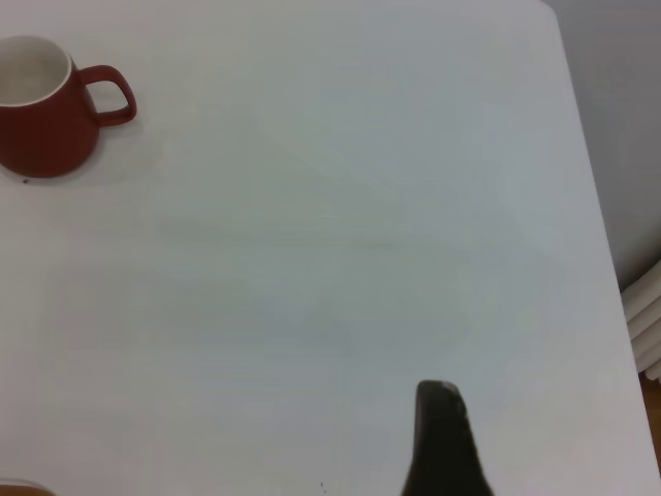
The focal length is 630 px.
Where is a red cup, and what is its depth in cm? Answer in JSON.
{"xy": [41, 124], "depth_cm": 48.2}
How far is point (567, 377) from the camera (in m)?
0.497
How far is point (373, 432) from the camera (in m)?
0.461
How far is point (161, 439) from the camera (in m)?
0.445
